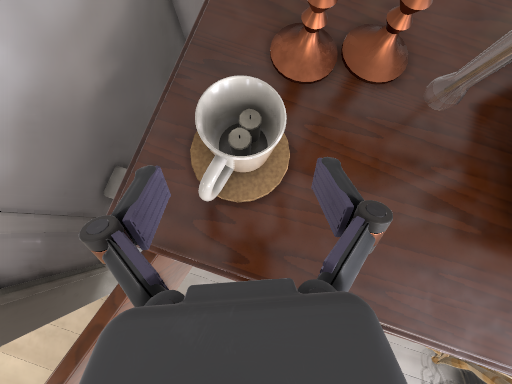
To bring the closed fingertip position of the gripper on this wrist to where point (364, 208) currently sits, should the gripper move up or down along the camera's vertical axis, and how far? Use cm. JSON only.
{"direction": "down", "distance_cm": 1.8}

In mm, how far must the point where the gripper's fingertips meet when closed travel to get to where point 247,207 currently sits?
94

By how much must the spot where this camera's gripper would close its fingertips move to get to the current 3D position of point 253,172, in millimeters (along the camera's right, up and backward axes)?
(7, 11, -88)

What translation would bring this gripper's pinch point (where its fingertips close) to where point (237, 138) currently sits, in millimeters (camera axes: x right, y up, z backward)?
(-7, 39, -54)

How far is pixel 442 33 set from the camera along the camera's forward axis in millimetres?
271

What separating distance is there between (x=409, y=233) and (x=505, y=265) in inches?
4.24

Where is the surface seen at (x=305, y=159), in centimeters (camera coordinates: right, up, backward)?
(5.7, 3.7, -23.6)

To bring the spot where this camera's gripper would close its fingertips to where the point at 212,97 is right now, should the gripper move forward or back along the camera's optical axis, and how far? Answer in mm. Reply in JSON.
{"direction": "forward", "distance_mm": 37}

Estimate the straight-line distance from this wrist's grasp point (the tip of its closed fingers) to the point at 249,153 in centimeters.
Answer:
8.3

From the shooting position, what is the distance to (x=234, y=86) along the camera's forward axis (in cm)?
17.6

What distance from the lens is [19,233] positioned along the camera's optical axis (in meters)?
0.348

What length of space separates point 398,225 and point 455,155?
0.113 metres

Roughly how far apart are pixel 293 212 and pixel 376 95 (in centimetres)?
17.8

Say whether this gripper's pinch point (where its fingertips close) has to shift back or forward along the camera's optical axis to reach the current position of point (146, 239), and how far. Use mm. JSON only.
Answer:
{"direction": "back", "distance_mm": 29}

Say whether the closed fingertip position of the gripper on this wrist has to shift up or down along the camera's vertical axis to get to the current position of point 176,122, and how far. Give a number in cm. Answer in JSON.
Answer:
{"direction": "up", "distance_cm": 7.0}

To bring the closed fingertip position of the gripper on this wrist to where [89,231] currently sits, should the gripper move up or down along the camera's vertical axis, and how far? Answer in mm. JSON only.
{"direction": "down", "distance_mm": 27}

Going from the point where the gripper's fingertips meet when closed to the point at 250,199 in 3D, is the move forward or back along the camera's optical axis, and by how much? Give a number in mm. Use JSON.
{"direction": "forward", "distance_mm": 83}

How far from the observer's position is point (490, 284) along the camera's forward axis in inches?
8.65

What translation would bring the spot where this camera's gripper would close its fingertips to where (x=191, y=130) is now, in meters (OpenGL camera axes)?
(-0.065, 0.061, -0.102)

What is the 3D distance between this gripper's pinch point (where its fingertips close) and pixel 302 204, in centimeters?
11.3
